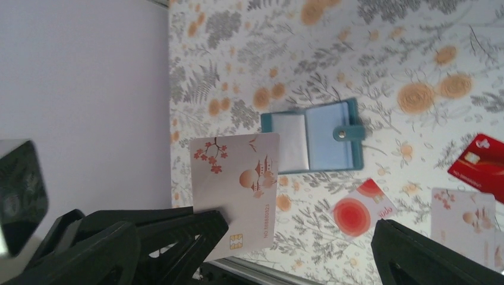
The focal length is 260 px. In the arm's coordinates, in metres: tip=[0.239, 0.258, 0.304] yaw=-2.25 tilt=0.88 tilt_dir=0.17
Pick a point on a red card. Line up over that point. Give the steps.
Red card: pixel (476, 168)
Going straight down, the gripper lands at: (426, 187)
Error right in the image ~ 0.047 m
Error up in the image ~ 0.021 m
Image right, in the arm's axes = (cos(yaw), sin(yaw)) = (cos(-2.25), sin(-2.25)) = (-0.628, -0.778)
Image up, in the arm's axes = (-sin(yaw), cos(yaw)) = (0.778, -0.628)
Move = error right * image right + error up * image up = 0.047 * (-0.628, -0.778) + 0.021 * (0.778, -0.628) = (-0.013, -0.050) m
New position = tip + move = (0.239, 0.258) + (-0.013, -0.050) = (0.226, 0.208) m
Distance to move = sqrt((-0.013)**2 + (-0.050)**2) = 0.052 m
Lined up before the move (within 0.02 m)? 0.052 >= 0.02, so no
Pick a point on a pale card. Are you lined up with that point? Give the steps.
Pale card: pixel (462, 225)
Going straight down, the gripper lands at: (426, 187)
Error right in the image ~ 0.031 m
Error up in the image ~ -0.040 m
Image right, in the arm's axes = (cos(yaw), sin(yaw)) = (cos(-2.25), sin(-2.25)) = (-0.628, -0.778)
Image up, in the arm's axes = (-sin(yaw), cos(yaw)) = (0.778, -0.628)
Move = error right * image right + error up * image up = 0.031 * (-0.628, -0.778) + (-0.040) * (0.778, -0.628) = (-0.051, 0.001) m
New position = tip + move = (0.239, 0.258) + (-0.051, 0.001) = (0.188, 0.259) m
Distance to move = sqrt((-0.051)**2 + 0.001**2) = 0.051 m
Lined up (within 0.02 m)? 0.051 >= 0.02, so no
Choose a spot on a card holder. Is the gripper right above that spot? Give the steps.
Card holder: pixel (321, 130)
Going straight down, the gripper lands at: (426, 187)
Error right in the image ~ -0.129 m
Error up in the image ~ 0.081 m
Image right, in the arm's axes = (cos(yaw), sin(yaw)) = (cos(-2.25), sin(-2.25)) = (-0.628, -0.778)
Image up, in the arm's axes = (-sin(yaw), cos(yaw)) = (0.778, -0.628)
Move = error right * image right + error up * image up = -0.129 * (-0.628, -0.778) + 0.081 * (0.778, -0.628) = (0.144, 0.049) m
New position = tip + move = (0.239, 0.258) + (0.144, 0.049) = (0.383, 0.307) m
Distance to move = sqrt(0.144**2 + 0.049**2) = 0.152 m
Lined up (within 0.02 m)? 0.152 >= 0.02, so no
